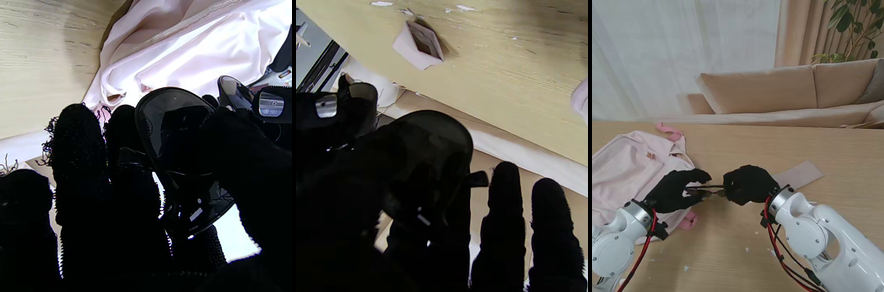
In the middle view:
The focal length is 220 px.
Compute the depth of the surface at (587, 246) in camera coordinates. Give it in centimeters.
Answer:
Around 40.5 centimeters.
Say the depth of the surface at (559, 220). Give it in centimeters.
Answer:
10.1 centimeters or so.
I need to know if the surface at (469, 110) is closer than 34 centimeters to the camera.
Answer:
no
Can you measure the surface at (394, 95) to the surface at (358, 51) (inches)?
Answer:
I'd say 8.7 inches.
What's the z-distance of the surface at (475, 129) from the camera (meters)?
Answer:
It's about 0.628 meters away.
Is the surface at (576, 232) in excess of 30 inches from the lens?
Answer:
no
